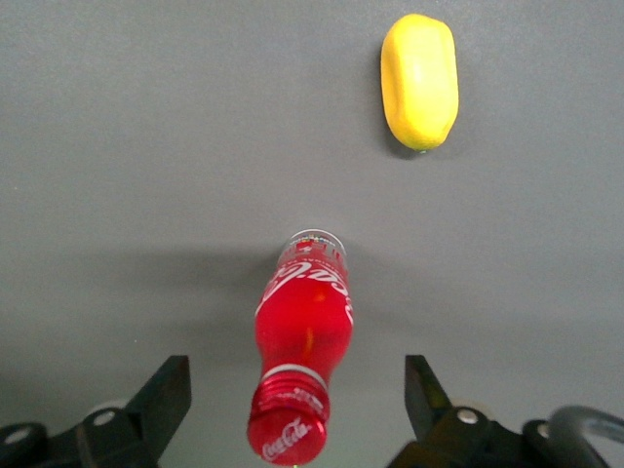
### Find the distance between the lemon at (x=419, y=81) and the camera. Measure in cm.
22.9 cm

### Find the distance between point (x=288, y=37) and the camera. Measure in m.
0.264 m

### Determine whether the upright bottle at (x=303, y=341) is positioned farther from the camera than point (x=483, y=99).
no

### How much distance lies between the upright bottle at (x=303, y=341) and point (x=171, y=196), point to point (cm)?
19.2 cm

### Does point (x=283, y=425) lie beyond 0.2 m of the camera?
no

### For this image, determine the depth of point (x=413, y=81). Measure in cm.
22.9 cm

